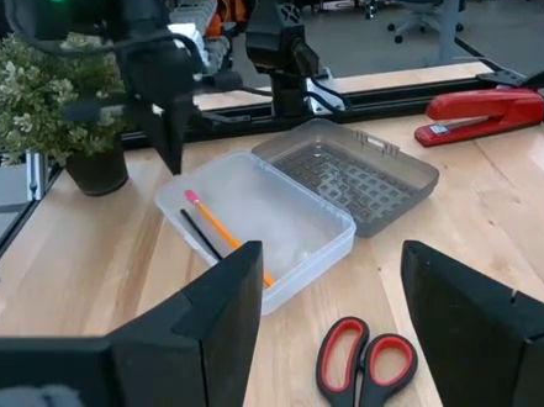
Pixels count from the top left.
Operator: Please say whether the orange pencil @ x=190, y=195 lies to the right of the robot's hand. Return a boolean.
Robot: false
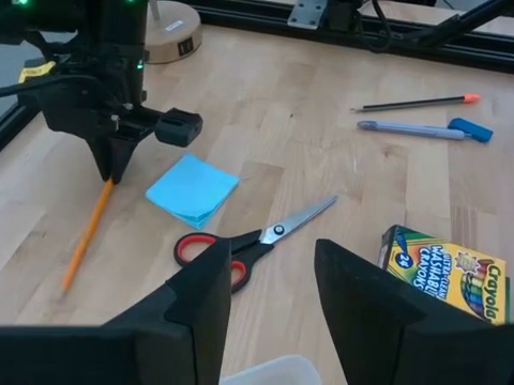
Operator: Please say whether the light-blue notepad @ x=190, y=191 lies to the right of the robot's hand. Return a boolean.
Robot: false
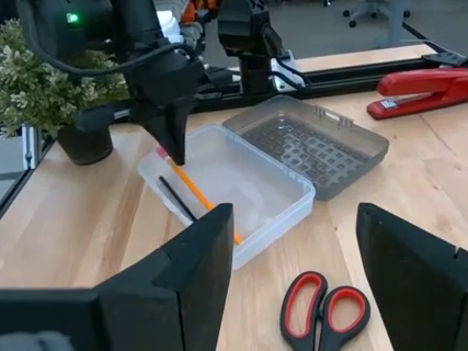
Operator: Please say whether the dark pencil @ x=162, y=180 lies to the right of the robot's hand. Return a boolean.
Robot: false
